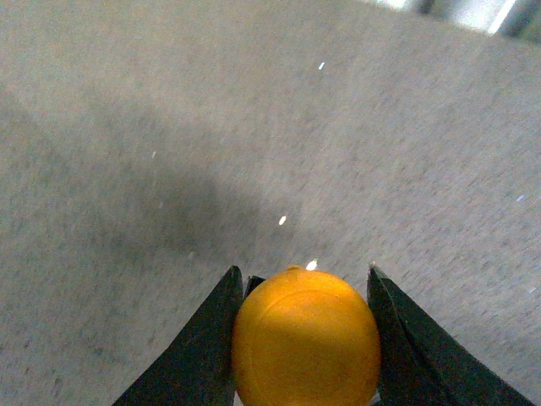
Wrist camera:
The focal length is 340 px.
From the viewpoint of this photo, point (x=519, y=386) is 23.9 cm away.
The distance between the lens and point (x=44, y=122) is 35.4 cm.
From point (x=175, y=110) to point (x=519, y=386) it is 39.4 cm.
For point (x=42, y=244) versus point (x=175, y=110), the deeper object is point (x=175, y=110).
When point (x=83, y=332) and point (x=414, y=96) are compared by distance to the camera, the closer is point (x=83, y=332).
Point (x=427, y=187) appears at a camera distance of 33.4 cm.
